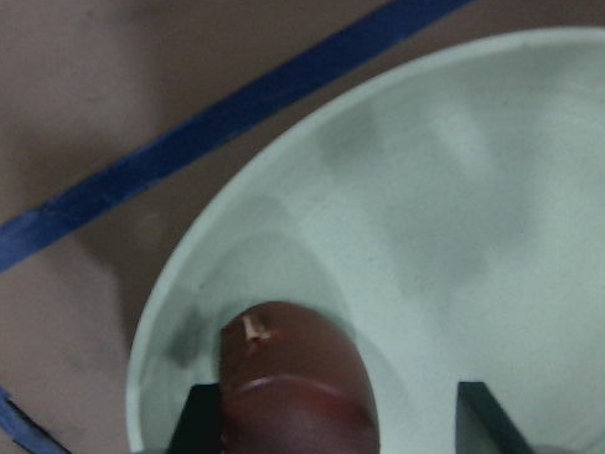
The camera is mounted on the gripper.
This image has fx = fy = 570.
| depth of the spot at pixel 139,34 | 12 cm |
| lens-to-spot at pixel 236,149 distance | 14 cm |
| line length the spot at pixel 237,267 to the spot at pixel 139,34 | 6 cm |
